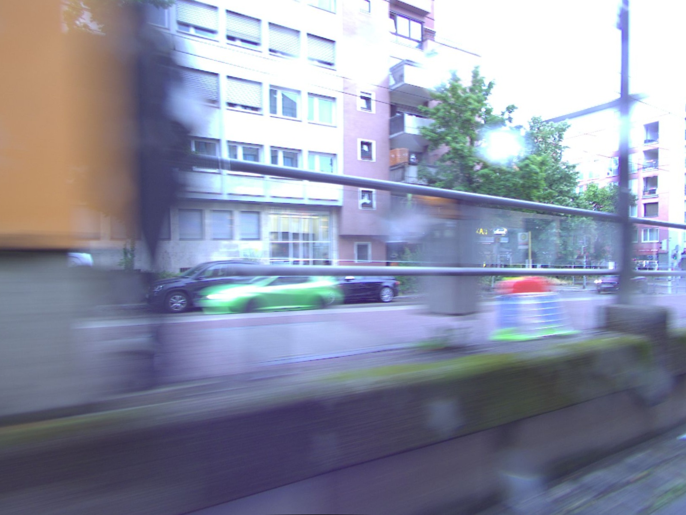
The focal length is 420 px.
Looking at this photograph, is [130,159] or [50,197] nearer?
[50,197]

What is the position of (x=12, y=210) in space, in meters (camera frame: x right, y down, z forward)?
(-0.95, -0.13, 1.16)

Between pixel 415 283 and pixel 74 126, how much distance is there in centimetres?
187

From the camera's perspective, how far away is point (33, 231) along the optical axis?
51.8 inches

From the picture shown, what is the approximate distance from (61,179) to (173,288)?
538 millimetres

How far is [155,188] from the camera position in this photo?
4.74 feet

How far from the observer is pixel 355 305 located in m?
4.64

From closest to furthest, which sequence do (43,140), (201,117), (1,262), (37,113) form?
(1,262), (43,140), (37,113), (201,117)

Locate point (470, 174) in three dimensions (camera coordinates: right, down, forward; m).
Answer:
(7.28, -4.57, 24.66)

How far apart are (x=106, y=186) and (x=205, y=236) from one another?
0.54m

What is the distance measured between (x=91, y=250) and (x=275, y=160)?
0.82 m

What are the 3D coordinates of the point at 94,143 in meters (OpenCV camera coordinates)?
(-1.00, -0.44, 1.64)

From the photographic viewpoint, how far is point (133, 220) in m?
1.53

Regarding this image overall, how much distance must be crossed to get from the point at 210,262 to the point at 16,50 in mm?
876

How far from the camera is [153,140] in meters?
1.57

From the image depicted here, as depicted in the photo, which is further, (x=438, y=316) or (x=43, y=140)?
(x=438, y=316)

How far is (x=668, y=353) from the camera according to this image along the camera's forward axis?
3.56m

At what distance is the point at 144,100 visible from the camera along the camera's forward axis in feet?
4.75

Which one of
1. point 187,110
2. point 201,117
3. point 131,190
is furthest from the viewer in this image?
point 201,117

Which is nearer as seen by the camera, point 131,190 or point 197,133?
point 131,190

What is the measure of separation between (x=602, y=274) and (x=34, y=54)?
3.70 meters

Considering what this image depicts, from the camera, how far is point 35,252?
1.24 meters

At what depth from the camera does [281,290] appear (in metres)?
11.9
